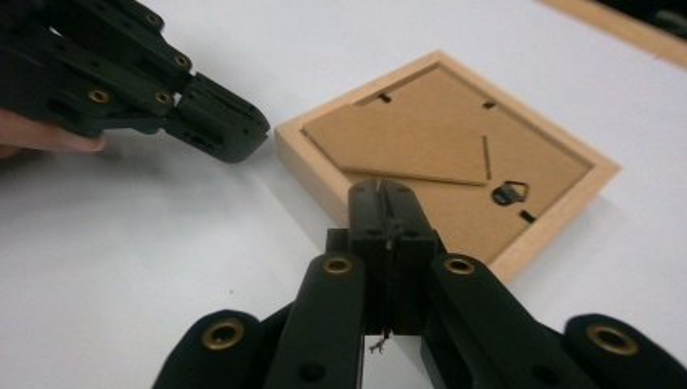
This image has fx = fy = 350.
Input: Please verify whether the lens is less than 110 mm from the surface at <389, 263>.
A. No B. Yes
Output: B.
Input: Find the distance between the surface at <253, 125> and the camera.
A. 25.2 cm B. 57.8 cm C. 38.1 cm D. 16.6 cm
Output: D.
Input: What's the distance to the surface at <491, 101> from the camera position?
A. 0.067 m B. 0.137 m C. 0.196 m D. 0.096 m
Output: C.
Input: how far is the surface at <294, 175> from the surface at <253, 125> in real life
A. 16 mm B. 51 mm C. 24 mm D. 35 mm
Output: D.
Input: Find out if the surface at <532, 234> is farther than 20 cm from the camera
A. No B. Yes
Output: A.
